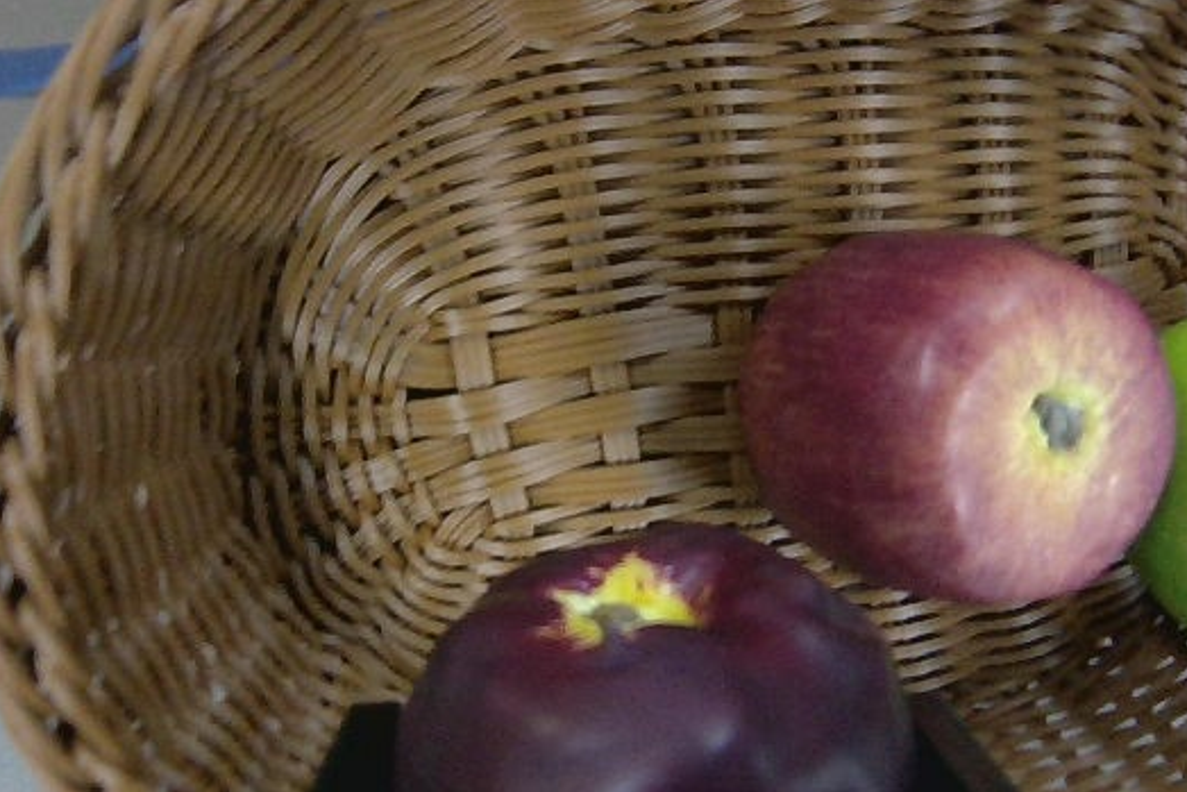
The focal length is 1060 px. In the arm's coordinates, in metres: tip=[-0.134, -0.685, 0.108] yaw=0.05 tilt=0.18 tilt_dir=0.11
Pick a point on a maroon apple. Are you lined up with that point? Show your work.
Maroon apple: at (650, 727)
Where the gripper would land: (640, 740)
Error right in the picture ≈ -0.007 m
Error up in the picture ≈ 0.017 m
Picture right, in the arm's axes = (cos(yaw), sin(yaw)) = (cos(0.05), sin(0.05)) = (0.999, 0.050)
Picture up, in the arm's axes = (-sin(yaw), cos(yaw)) = (-0.050, 0.999)
Move = error right × picture right + error up × picture up = -0.007 × (0.999, 0.050) + 0.017 × (-0.050, 0.999) = (-0.008, 0.017) m
New position = tip + move = (-0.134, -0.685) + (-0.008, 0.017) = (-0.142, -0.668) m
Length of the move = √((-0.008)² + 0.017²) = 0.019 m
Lined up (within 0.02 m)? 0.019 < 0.02, so yes
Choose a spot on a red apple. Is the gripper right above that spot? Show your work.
Red apple: at (956, 411)
Where the gripper would land: (640, 740)
Error right in the picture ≈ 0.061 m
Error up in the picture ≈ 0.045 m
Picture right, in the arm's axes = (cos(yaw), sin(yaw)) = (cos(0.05), sin(0.05)) = (0.999, 0.050)
Picture up, in the arm's axes = (-sin(yaw), cos(yaw)) = (-0.050, 0.999)
Move = error right × picture right + error up × picture up = 0.061 × (0.999, 0.050) + 0.045 × (-0.050, 0.999) = (0.059, 0.048) m
New position = tip + move = (-0.134, -0.685) + (0.059, 0.048) = (-0.075, -0.637) m
Length of the move = √(0.059² + 0.048²) = 0.076 m
Lined up (within 0.02 m)? 0.076 ≥ 0.02, so no
